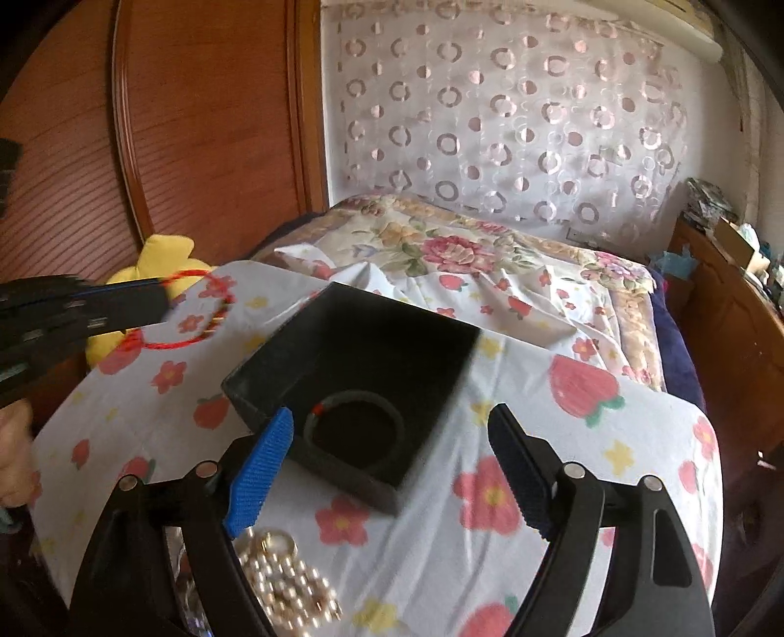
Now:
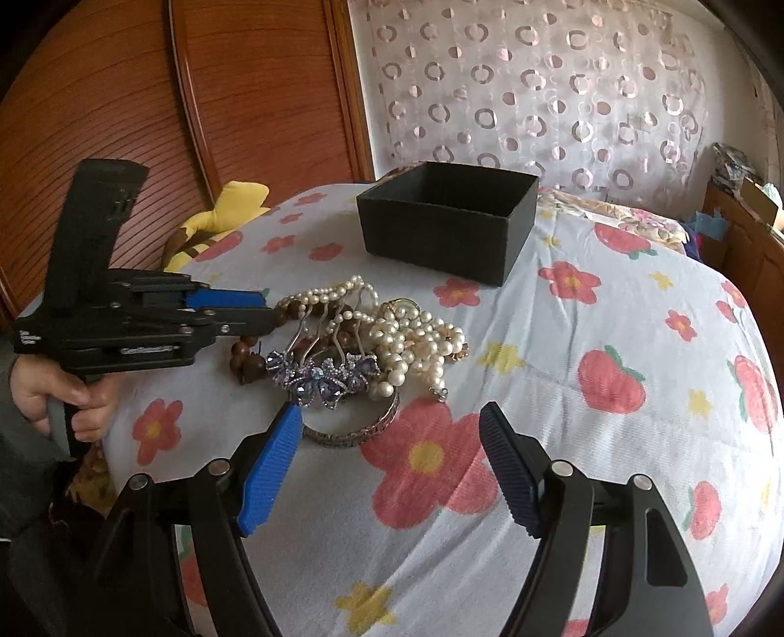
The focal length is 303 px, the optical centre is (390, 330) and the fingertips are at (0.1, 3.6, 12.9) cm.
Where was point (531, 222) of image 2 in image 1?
[465, 377]
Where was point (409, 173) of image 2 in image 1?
[311, 308]
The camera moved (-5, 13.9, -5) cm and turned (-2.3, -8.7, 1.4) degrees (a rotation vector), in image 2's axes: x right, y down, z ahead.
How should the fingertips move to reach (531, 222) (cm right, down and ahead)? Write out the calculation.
In image 1: (465, 377)
Lens distortion: too large to triangulate
Depth: about 25.4 cm
Right of the camera: about 13.5 cm
Down from the camera: about -10.3 cm
From the fingertips = (right, down, depth) - fingertips = (13.5, -10.3, 25.4) - (0.1, 3.6, 12.9) = (13.4, -13.9, 12.5) cm
Would the fingertips close on that exact spot? no
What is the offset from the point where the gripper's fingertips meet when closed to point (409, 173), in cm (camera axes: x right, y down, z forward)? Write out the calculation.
In image 1: (311, 308)
Lens distortion: too large to triangulate
Depth: about 27.7 cm
Right of the camera: about 1.9 cm
Down from the camera: about -15.9 cm
From the fingertips = (right, down, depth) - fingertips = (1.9, -15.9, 27.7) - (0.1, 3.6, 12.9) = (1.8, -19.5, 14.8) cm
Would the fingertips close on that exact spot? no
